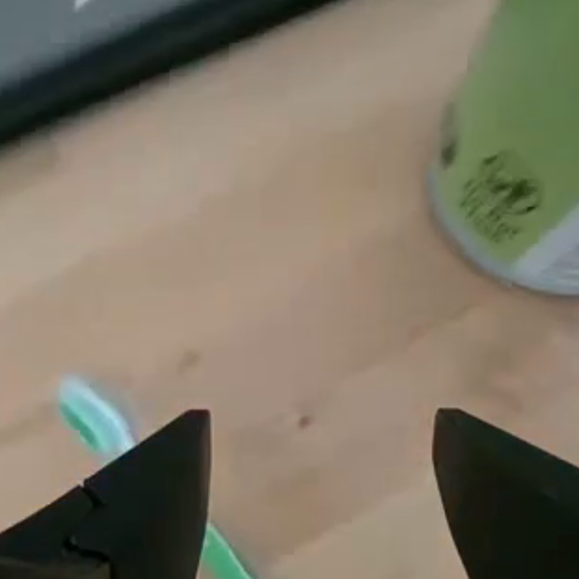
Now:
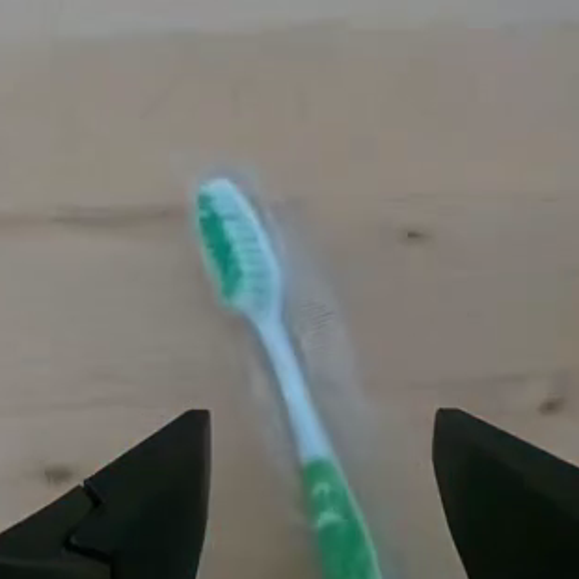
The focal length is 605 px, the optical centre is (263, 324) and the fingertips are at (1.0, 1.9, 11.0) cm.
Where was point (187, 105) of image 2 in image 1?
[31, 344]
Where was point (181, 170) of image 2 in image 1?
[44, 384]
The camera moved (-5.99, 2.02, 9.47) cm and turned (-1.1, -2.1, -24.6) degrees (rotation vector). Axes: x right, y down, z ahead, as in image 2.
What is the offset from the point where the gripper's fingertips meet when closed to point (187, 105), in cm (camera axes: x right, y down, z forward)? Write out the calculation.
Match in image 1: (31, 344)
Lens distortion: small
Corrected for the turn = (31, 344) rotated by (1.1, 2.1, 24.6) degrees = (70, 240)
Shift in y = 240 - 105 = 135 px
Pixels from centre = 240 - 324 = -84 px
Depth = (focal length * move down - pixels from centre * move ahead) / shift = (605 * 2.02 - (-84) * 9.47) / 135 = (1222.1 - (-795.48)) / 135 = 2017.58 / 135 = 14.9 cm
Right of the camera = (x - centre x) * depth / focal length = (187 - 263) * 14.9 / 605 = -1.9 cm
Down from the camera = (y - centre y) * depth / focal length = (105 - 324) * 14.9 / 605 = -5.4 cm
From the fingertips = (right, down, depth) - fingertips = (-1.9, -5.4, 14.9) - (1.0, 1.9, 11.0) = (-2.9, -7.3, 3.9) cm
Between the fingers? no
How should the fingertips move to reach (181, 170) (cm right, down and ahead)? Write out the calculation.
Match in image 1: (44, 384)
Lens distortion: small
Corrected for the turn = (44, 384) rotated by (1.1, 2.1, 24.6) degrees = (66, 281)
Shift in x = 66 - 181 = -115 px
Pixels from centre = 66 - 263 = -197 px
Depth = (focal length * move right - pixels from centre * move ahead) / shift = (605 * (-5.99) - (-197) * 9.47) / (-115) = (-3623.95 - (-1865.59)) / (-115) = -1758.36 / (-115) = 15.3 cm
Right of the camera = (x - centre x) * depth / focal length = (181 - 263) * 15.3 / 605 = -2.1 cm
Down from the camera = (y - centre y) * depth / focal length = (170 - 324) * 15.3 / 605 = -3.9 cm
From the fingertips = (right, down, depth) - fingertips = (-2.1, -3.9, 15.3) - (1.0, 1.9, 11.0) = (-3.1, -5.8, 4.3) cm
Between the fingers? no
